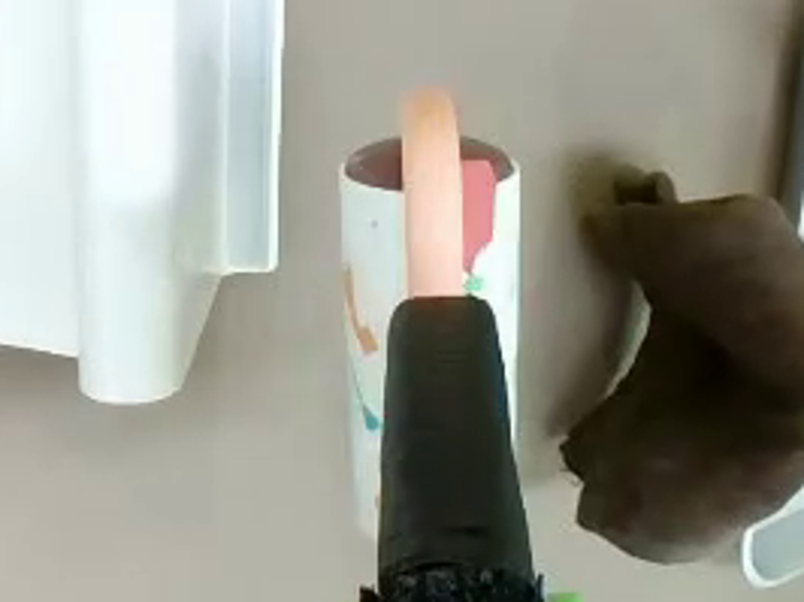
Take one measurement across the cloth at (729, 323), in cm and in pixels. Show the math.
Physical span ≈ 14.3 cm
Opposite edges: (705, 554), (743, 199)
Span in the image = √((743 − 705)² + (554 − 199)²) = 357 px
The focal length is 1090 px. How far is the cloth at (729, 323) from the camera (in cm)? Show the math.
Distance = focal length × physical span ÷ span in the image = 1090 × 14.3 ÷ 357 = 43.7 cm
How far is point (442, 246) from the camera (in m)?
0.203
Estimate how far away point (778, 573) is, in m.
0.632
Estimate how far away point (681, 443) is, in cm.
42.7
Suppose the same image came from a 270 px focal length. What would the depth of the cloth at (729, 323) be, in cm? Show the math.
Distance = focal length × physical span ÷ span in the image = 270 × 14.3 ÷ 357 = 10.8 cm
